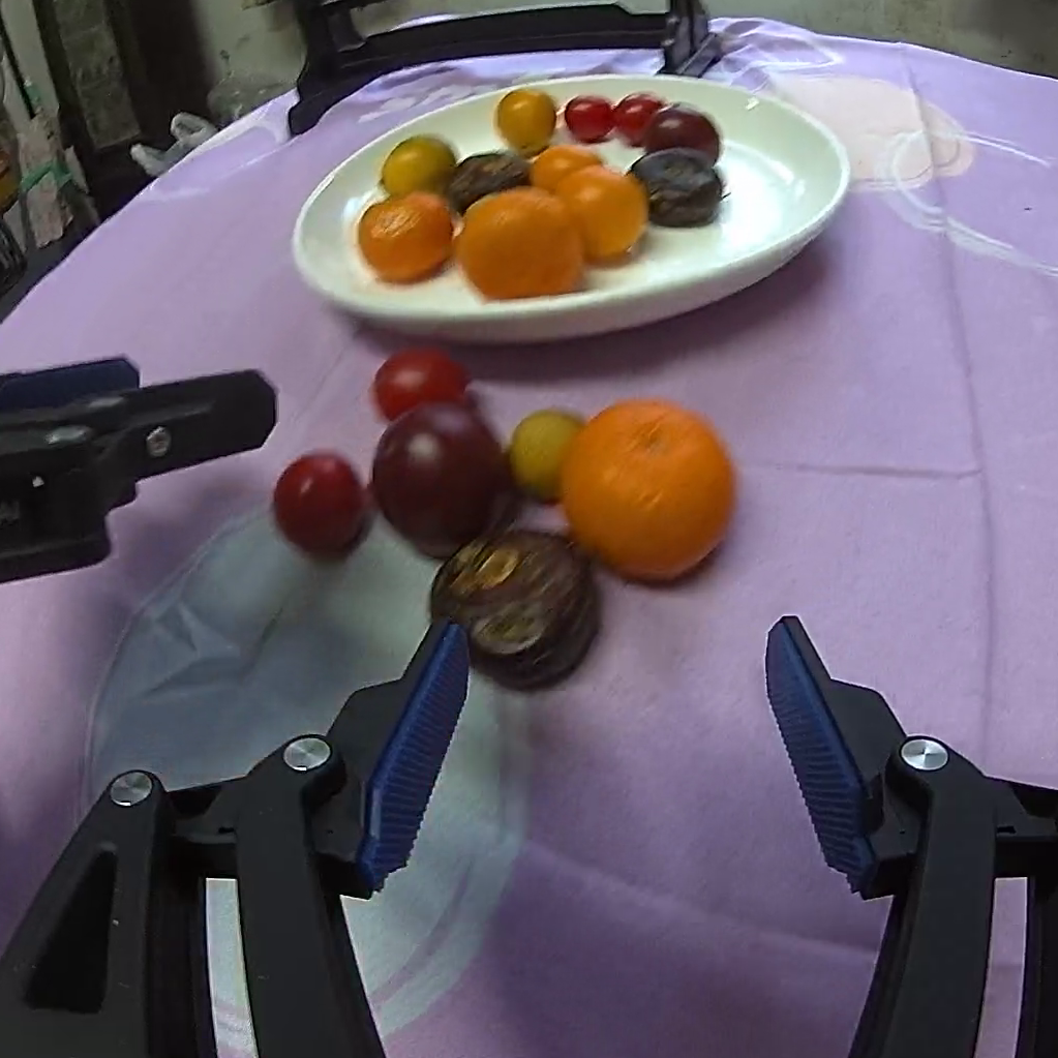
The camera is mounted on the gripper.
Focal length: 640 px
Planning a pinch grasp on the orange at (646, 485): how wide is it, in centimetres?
4.4 cm.
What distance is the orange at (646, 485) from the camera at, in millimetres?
149 mm.
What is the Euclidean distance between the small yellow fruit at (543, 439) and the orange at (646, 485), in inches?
1.7 in.
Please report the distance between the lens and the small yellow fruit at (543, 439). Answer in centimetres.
17.9 cm.
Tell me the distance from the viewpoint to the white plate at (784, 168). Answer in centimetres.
28.4 cm.
